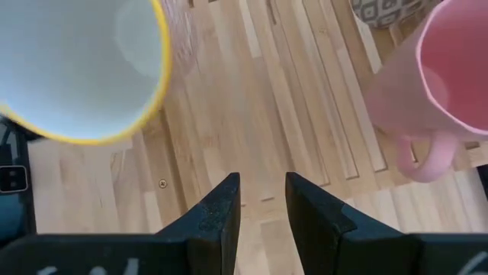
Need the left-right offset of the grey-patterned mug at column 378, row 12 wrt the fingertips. right by 10.7 centimeters
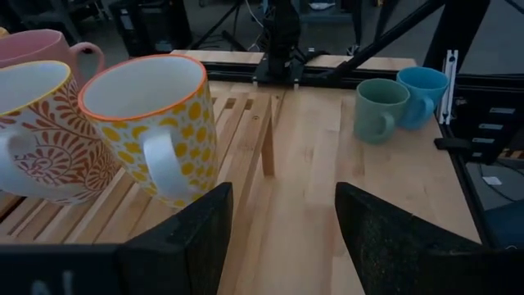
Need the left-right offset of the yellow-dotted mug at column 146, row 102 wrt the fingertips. left by 10.5 centimeters
